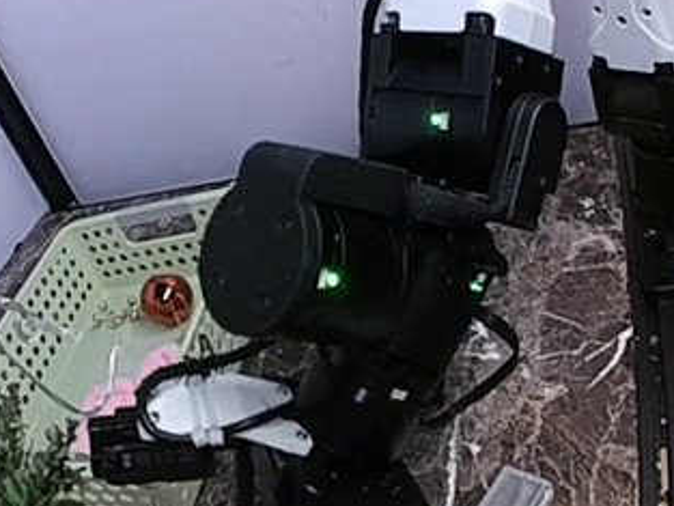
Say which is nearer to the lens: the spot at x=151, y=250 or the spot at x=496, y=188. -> spot at x=496, y=188
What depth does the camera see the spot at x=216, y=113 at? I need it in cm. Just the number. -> 87.0
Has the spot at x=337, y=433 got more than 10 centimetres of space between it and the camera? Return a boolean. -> true
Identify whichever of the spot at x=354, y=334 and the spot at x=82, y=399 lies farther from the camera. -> spot at x=82, y=399
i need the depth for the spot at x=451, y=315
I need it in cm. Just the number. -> 29.7
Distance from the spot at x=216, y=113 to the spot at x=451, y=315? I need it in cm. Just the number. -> 63.4
